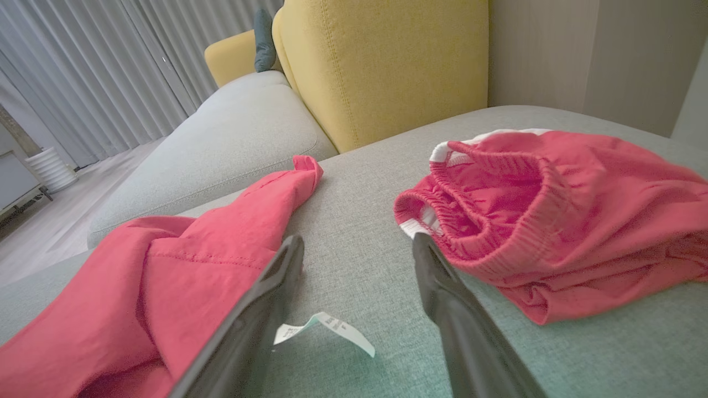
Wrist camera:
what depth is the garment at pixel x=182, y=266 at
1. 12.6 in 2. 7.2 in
2
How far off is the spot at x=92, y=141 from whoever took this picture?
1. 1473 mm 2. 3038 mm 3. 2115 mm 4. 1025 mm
2
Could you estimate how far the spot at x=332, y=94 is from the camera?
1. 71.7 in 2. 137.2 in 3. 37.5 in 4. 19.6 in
4
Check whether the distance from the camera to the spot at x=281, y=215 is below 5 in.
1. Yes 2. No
2
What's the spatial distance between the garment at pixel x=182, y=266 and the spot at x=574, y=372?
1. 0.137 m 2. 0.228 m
2
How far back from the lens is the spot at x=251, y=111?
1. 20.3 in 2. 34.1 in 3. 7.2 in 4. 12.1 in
2
